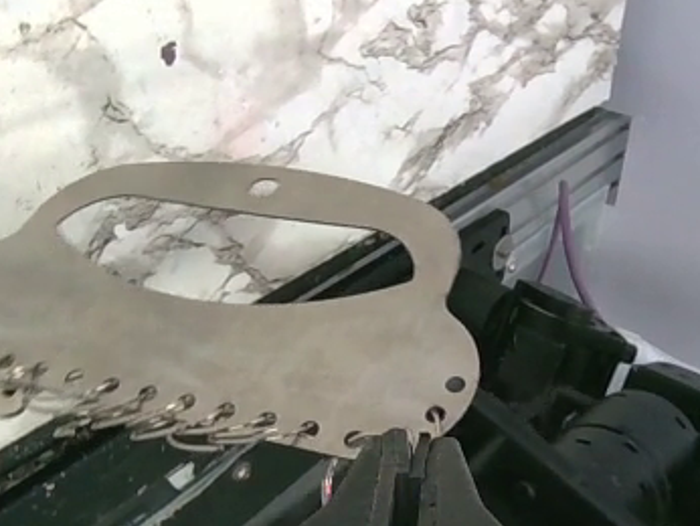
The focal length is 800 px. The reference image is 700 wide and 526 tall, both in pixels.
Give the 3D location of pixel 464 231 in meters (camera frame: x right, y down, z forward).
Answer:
(0.084, -0.022, 0.578)

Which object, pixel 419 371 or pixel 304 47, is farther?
pixel 304 47

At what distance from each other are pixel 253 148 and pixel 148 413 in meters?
0.24

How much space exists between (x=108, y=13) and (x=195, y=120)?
6.0 centimetres

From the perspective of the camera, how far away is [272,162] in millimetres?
412

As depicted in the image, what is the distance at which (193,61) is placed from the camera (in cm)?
35.5

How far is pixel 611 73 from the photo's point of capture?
691mm

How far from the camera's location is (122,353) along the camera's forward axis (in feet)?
0.62

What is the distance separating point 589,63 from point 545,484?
0.51 metres

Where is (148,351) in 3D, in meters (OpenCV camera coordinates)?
(-0.045, 0.020, 0.187)

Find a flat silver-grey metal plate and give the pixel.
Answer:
(233, 310)

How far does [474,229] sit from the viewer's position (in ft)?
1.92

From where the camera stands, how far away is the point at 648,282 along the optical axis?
2.569ft

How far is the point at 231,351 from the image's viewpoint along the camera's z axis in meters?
0.18

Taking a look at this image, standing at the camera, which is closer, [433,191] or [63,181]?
[63,181]

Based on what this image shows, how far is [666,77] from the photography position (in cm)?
69.0

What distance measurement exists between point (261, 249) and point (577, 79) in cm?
34.7

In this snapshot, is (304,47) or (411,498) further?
(304,47)
